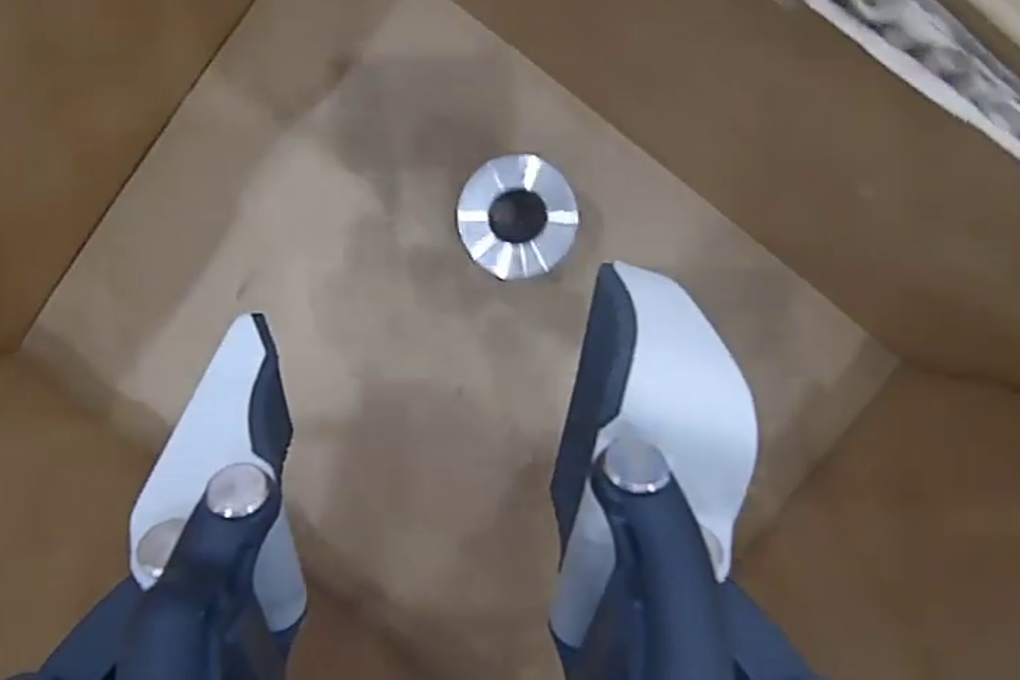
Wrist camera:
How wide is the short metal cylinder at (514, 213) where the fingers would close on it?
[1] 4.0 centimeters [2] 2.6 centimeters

1

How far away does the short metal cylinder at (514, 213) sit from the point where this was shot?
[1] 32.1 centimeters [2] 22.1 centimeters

2

